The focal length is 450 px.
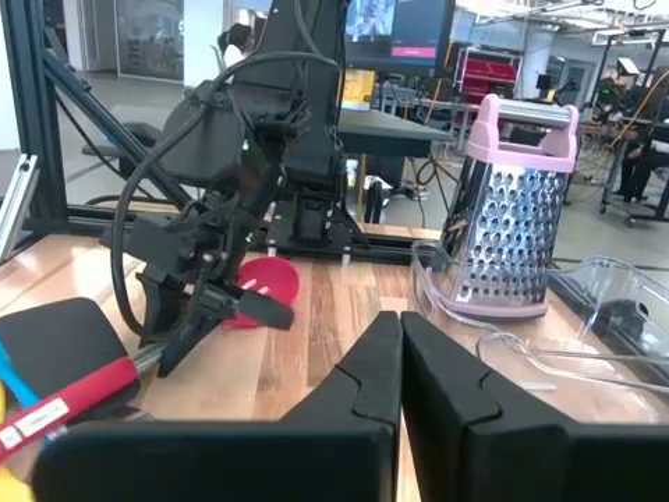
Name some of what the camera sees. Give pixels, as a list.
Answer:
- red spoon (265, 285)

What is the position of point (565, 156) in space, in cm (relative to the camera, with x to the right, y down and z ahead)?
(26.0, -10.6, 49.3)

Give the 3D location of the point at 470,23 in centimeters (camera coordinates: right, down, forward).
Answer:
(131.4, -219.9, 427.4)

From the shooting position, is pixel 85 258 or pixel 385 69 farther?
pixel 385 69

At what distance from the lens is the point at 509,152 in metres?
0.485

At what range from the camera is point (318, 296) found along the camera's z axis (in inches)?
22.14

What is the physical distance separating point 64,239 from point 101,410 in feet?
1.220

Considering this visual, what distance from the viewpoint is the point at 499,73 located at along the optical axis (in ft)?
13.783

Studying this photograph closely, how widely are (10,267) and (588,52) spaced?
5.119m

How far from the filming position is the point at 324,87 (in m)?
0.567

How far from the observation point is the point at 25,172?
23.19 inches

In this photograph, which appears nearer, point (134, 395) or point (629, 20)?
point (134, 395)

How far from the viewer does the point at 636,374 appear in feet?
1.536

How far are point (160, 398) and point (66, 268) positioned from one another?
10.93 inches

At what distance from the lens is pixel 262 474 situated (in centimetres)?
3.5

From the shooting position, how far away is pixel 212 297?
1.223 feet

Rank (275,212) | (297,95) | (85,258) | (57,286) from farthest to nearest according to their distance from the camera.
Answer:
1. (275,212)
2. (85,258)
3. (57,286)
4. (297,95)

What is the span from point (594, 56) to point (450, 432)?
530.7 cm
